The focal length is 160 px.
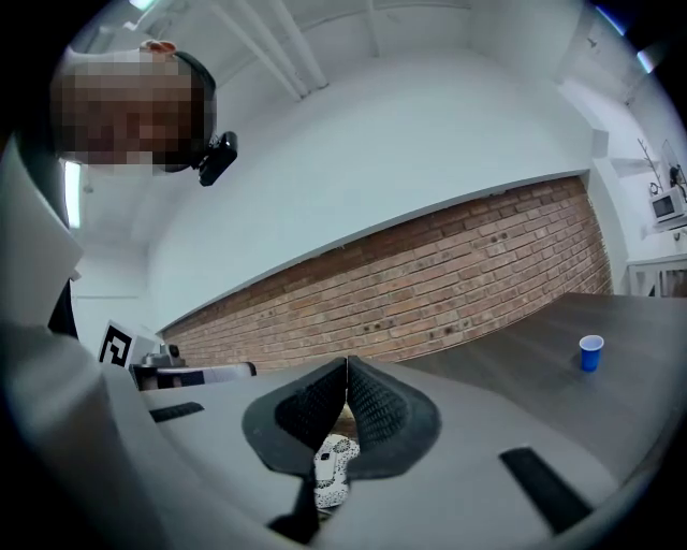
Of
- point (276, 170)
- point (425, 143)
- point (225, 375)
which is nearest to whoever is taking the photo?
point (225, 375)

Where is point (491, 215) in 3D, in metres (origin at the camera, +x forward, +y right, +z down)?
(0.692, 0.807, -0.339)

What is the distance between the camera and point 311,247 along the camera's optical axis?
83.7 cm

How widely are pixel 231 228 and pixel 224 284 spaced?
422 millimetres

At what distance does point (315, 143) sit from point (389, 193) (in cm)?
63.4

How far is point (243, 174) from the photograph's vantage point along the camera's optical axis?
41.79 inches

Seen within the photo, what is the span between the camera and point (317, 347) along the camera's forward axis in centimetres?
95.4

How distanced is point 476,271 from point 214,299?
1.81m

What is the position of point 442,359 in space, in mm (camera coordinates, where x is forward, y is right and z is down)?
(651, 457, 390)

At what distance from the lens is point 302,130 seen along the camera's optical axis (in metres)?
0.92

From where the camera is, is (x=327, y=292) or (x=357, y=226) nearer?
(x=357, y=226)

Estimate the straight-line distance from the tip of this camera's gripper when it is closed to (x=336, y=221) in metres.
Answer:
0.77

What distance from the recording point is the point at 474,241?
0.72m

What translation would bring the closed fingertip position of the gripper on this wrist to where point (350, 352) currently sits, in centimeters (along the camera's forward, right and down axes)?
(78.2, 3.6, 38.8)

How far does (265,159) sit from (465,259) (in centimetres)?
147.8

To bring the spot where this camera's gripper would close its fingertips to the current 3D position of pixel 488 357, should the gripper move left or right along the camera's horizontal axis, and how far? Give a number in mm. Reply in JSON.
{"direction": "right", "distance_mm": 594}

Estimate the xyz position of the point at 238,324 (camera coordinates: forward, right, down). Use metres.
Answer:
(1.178, -0.882, 0.401)

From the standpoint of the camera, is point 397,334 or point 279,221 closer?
point 397,334

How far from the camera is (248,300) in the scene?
114.9cm

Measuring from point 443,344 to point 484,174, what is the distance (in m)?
0.90

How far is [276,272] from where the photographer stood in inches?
38.32

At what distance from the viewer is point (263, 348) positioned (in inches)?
42.76

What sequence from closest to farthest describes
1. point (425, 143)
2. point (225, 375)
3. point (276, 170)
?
point (225, 375)
point (425, 143)
point (276, 170)

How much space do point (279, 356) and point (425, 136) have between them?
1653mm

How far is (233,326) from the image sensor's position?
47.31 inches

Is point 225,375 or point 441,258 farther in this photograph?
point 441,258

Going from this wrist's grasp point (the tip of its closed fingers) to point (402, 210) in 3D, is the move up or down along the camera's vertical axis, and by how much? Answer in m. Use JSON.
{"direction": "up", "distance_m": 0.366}
